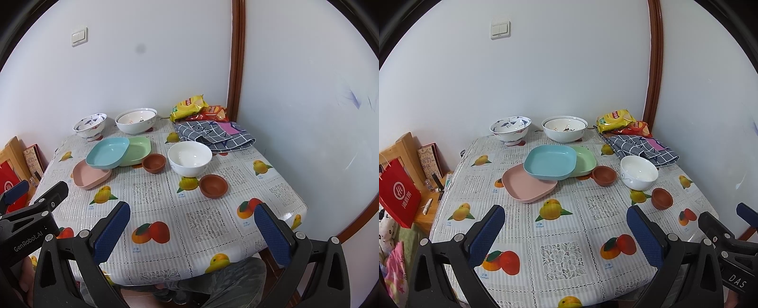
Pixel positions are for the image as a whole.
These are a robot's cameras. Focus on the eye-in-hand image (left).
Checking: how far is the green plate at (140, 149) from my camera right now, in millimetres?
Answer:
Approximately 503 mm.
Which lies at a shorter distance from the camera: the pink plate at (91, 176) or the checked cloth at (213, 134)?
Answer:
The pink plate.
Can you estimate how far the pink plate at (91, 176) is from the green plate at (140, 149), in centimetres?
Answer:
Approximately 20.1 cm.
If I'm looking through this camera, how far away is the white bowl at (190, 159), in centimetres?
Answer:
Approximately 44.2 cm.
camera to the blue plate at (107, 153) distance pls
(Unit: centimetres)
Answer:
Approximately 42.7 cm.
